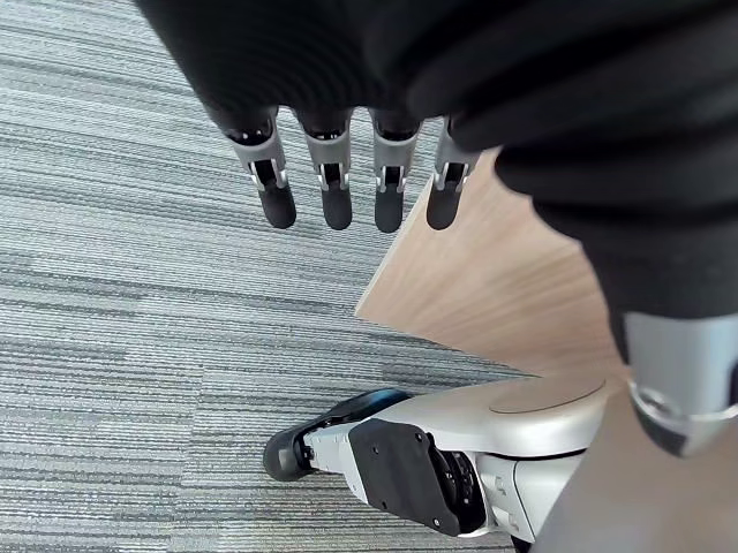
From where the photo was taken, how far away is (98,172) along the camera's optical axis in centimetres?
51.0

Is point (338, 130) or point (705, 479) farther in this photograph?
point (338, 130)

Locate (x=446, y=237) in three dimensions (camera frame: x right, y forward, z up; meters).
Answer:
(0.044, 0.226, 0.032)

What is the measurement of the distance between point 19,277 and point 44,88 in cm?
30.4

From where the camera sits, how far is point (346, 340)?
1.682 ft

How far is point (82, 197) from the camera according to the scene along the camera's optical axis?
1.628 ft

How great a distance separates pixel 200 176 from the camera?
0.54 m

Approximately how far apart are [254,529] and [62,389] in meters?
0.29

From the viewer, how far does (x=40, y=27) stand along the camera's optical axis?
556 millimetres

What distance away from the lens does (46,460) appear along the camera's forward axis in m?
0.41

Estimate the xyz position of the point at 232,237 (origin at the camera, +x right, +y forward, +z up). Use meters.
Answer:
(-0.219, 0.523, 0.074)

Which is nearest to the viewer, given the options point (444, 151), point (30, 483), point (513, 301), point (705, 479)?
point (705, 479)

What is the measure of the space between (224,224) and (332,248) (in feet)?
0.54

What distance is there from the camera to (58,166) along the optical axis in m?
0.50

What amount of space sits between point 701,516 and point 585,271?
166mm

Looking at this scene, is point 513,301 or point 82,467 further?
point 82,467

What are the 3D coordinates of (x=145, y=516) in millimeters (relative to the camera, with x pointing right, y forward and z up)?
(-276, 413, -270)

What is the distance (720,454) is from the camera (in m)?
0.07

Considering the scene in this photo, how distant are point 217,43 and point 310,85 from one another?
0.01 metres

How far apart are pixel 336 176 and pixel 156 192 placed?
1.588ft

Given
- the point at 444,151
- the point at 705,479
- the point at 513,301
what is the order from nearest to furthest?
the point at 705,479 < the point at 444,151 < the point at 513,301

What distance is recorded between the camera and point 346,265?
550mm
